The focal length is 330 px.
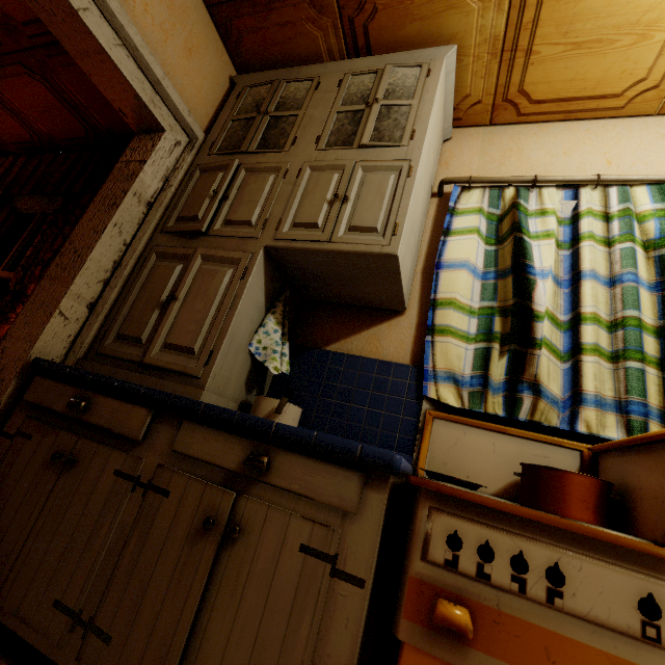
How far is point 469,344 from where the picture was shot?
5.12 feet

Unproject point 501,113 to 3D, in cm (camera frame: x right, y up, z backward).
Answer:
(103, 133, -203)

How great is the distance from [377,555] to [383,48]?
7.92 feet

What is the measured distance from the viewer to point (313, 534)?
843 millimetres

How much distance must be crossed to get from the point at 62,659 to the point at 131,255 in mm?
1526

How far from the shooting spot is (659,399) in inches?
49.9

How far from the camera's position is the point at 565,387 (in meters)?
1.38

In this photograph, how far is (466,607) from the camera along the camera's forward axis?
73 cm

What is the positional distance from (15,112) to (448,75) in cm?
396

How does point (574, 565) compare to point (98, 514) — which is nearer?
point (574, 565)

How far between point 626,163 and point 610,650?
2135 millimetres

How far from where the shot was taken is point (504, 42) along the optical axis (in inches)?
67.4

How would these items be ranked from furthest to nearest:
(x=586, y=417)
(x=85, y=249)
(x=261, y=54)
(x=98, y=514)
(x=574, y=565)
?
(x=261, y=54)
(x=85, y=249)
(x=586, y=417)
(x=98, y=514)
(x=574, y=565)

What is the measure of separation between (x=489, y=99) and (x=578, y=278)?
125cm

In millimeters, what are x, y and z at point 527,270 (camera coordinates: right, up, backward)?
(893, 283, -1523)

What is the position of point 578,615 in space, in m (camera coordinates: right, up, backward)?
(0.50, -0.57, -0.67)

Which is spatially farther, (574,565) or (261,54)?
(261,54)

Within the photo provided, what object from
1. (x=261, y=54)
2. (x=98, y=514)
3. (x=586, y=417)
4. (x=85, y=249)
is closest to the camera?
(x=98, y=514)

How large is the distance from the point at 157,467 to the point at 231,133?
1.83 meters

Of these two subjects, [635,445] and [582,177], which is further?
[582,177]

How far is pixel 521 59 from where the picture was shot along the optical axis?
5.78 feet

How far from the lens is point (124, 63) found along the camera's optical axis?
5.07ft

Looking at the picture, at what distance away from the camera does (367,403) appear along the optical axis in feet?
5.17
